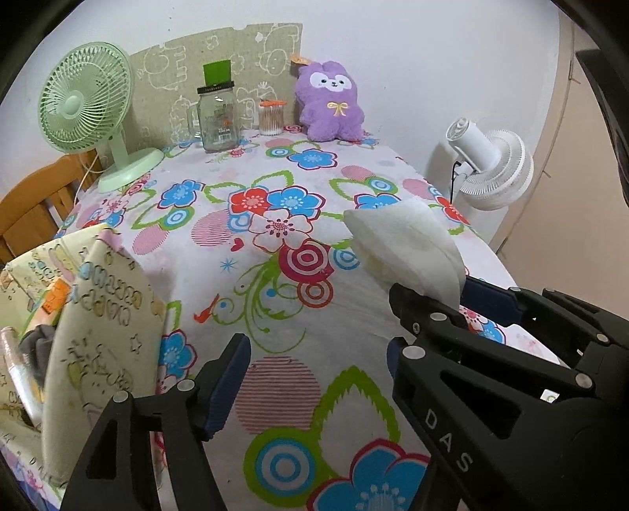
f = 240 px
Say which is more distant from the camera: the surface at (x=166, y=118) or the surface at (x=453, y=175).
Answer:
surface at (x=453, y=175)
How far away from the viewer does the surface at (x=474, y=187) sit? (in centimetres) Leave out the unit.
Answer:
55.8
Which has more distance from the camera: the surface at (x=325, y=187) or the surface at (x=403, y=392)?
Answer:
surface at (x=325, y=187)
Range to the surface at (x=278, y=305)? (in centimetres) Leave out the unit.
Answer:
19.2
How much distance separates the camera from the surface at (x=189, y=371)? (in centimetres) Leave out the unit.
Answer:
15.0
